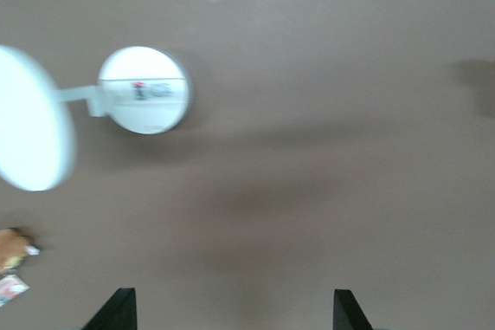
Lining the jaws up with the disc located at [21, 119] requires a translation of 6.9 in to the left and 3.7 in up.
The approach depth from the fingertips to the disc located at [21, 119] is about 4.1 in.
